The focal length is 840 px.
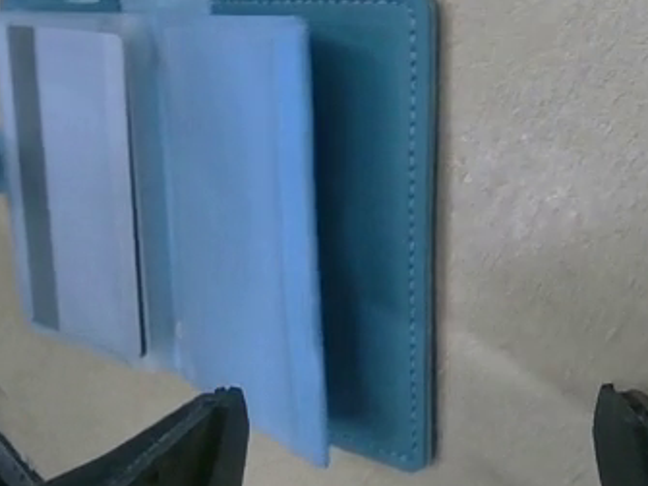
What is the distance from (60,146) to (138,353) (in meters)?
0.059

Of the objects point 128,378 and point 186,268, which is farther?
point 128,378

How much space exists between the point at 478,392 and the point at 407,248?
0.111 ft

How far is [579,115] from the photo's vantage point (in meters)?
0.146

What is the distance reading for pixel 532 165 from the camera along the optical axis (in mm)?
155

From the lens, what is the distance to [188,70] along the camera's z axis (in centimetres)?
19.8

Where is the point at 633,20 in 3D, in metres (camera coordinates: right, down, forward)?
(0.052, -0.038, 0.136)

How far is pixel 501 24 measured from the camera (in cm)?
15.2

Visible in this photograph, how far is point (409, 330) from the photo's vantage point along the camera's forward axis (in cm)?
17.9

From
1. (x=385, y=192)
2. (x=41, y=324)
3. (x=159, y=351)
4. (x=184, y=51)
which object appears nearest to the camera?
(x=385, y=192)

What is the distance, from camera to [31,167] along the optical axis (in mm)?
247

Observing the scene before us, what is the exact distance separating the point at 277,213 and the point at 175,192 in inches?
1.40

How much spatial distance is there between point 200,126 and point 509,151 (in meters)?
0.078

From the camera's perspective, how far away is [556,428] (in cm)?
16.4

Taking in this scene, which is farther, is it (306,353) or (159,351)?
(159,351)

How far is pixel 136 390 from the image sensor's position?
10.42 inches

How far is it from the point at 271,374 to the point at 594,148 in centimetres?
9.4

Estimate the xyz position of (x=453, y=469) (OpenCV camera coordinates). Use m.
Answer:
(0.029, 0.050, 0.185)

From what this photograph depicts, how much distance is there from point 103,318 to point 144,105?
6.5 cm

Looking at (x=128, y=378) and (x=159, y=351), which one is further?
(x=128, y=378)

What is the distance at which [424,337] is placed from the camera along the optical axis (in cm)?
17.7

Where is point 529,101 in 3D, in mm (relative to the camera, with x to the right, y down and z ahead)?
(38, -26, 152)

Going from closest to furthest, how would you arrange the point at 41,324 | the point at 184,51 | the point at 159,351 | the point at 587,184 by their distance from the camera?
the point at 587,184 < the point at 184,51 < the point at 159,351 < the point at 41,324
